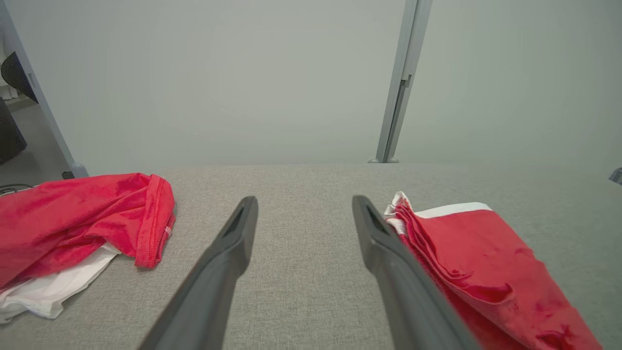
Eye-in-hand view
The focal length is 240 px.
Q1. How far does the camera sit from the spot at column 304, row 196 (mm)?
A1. 368

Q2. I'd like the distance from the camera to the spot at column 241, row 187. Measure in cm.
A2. 38.9

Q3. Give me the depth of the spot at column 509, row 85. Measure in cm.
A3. 70.3

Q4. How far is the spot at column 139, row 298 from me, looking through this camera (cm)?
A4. 22.1

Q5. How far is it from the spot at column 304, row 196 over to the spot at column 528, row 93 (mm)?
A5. 831

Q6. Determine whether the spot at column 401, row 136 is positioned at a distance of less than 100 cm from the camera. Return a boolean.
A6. true

